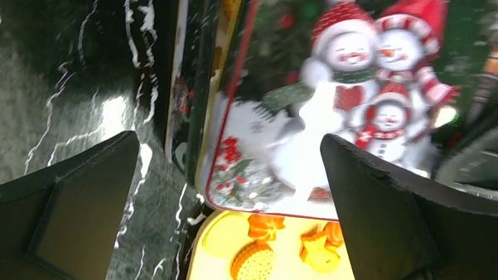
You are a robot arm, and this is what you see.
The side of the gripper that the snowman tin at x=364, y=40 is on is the right.
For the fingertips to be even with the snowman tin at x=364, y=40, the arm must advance 4 centimetres.
